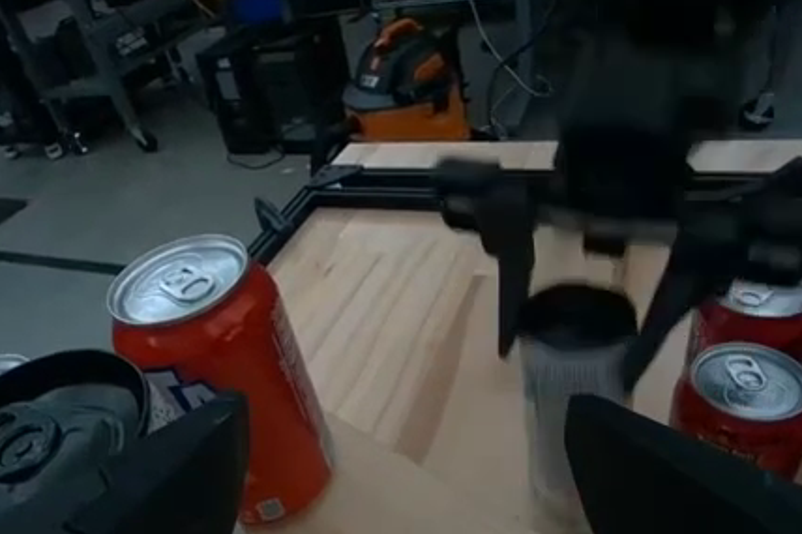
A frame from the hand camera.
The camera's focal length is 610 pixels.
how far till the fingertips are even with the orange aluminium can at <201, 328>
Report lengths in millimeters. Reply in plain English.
That'd be 100 mm.
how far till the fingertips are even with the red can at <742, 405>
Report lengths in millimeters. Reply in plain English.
That'd be 172 mm.
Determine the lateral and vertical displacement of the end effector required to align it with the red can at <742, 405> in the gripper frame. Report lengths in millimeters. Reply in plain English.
It's 181 mm to the right and 88 mm down in the gripper's frame.
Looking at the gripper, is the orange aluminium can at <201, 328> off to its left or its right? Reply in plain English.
I'm going with left.
